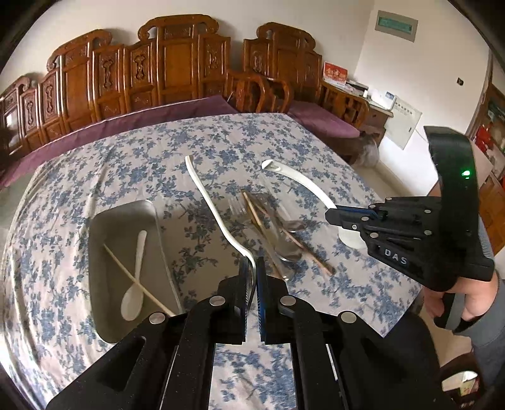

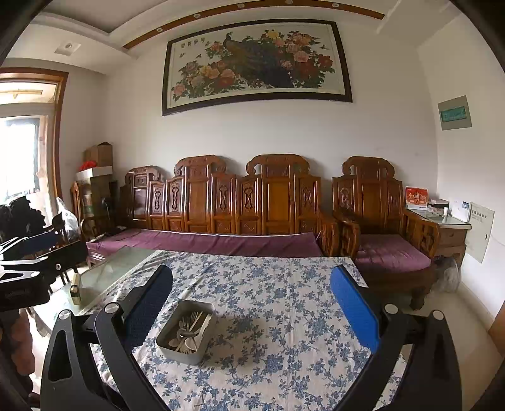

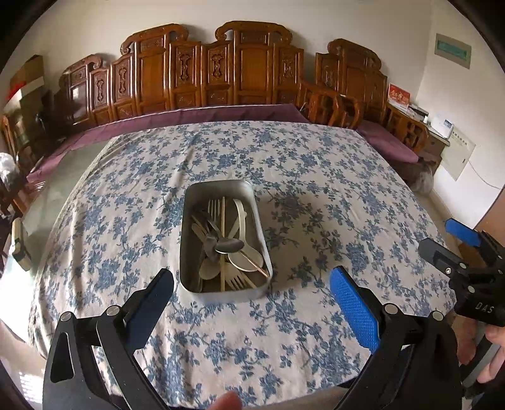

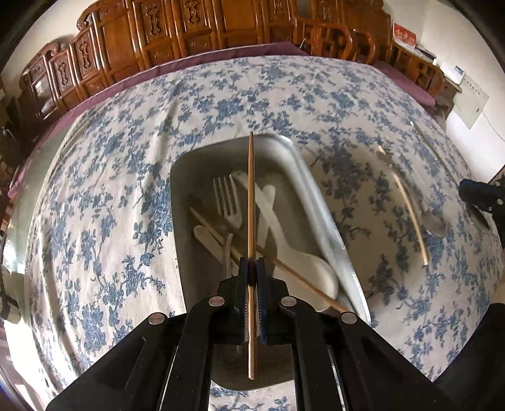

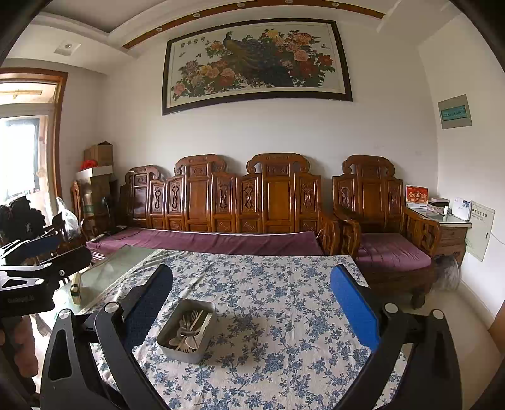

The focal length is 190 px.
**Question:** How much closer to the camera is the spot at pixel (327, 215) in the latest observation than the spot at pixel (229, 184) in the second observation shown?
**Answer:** 44.4 cm

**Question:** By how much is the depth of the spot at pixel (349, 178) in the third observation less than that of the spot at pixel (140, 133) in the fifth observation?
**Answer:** 125.4 cm

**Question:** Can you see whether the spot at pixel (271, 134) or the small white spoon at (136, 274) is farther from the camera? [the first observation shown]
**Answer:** The spot at pixel (271, 134)

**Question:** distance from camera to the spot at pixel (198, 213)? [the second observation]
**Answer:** 169.1 cm

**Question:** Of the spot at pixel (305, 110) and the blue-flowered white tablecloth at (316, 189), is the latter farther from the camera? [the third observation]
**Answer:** No

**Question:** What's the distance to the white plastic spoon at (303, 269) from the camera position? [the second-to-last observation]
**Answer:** 16.8 cm

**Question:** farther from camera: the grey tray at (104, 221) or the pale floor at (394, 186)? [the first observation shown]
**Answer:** The pale floor

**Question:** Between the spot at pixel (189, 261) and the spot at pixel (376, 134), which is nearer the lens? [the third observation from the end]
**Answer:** The spot at pixel (189, 261)

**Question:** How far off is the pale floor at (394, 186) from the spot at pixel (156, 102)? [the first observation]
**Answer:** 207.0 cm

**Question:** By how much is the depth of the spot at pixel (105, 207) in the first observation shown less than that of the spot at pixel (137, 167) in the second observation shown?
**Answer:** 148.1 cm

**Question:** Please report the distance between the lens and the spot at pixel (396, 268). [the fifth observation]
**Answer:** 87.6 cm

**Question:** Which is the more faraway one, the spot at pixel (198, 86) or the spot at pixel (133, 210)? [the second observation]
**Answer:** The spot at pixel (133, 210)

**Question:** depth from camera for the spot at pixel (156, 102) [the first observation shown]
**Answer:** 97.6 cm

